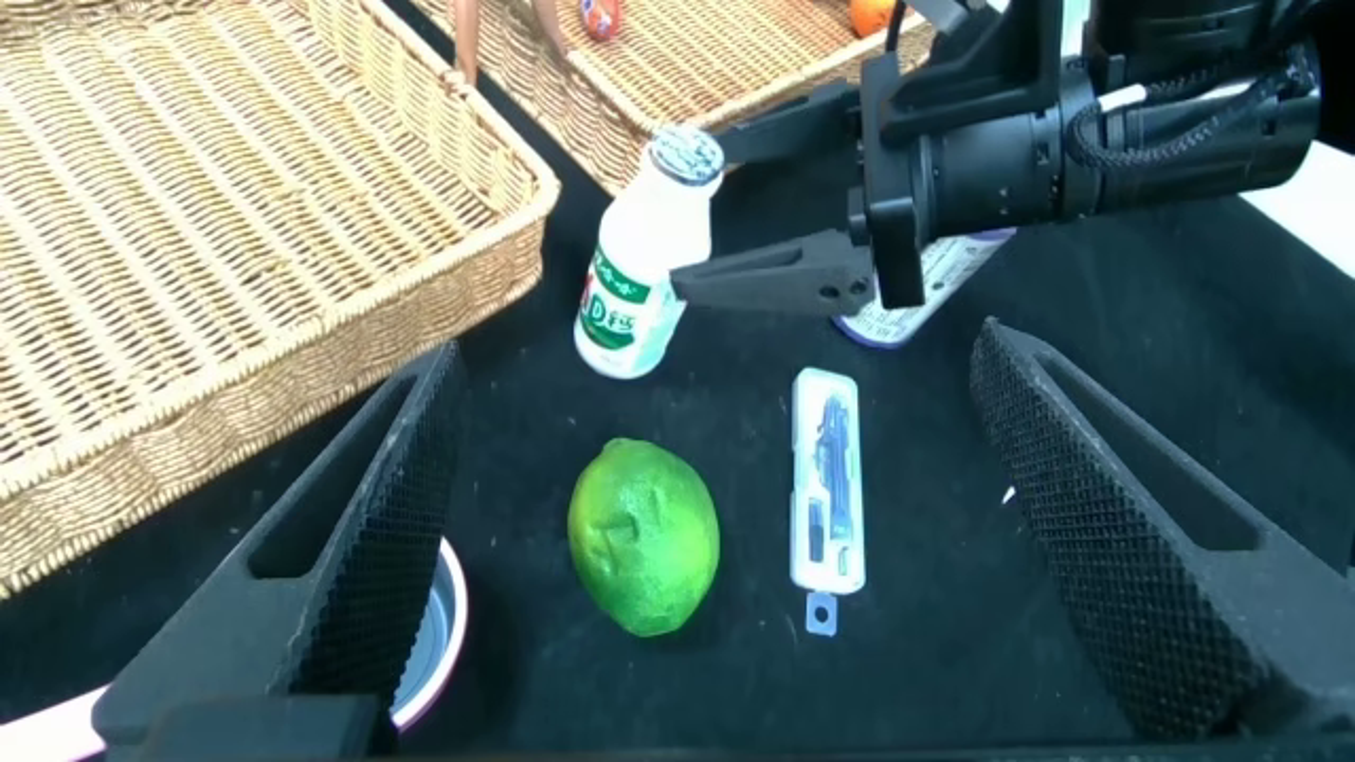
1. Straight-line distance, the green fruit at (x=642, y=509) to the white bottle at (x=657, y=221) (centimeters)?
about 11.9 centimeters
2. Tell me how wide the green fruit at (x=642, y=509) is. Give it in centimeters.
about 7.0 centimeters
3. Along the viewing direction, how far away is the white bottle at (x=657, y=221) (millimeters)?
about 283 millimeters
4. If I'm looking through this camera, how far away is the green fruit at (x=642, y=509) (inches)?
about 11.0 inches
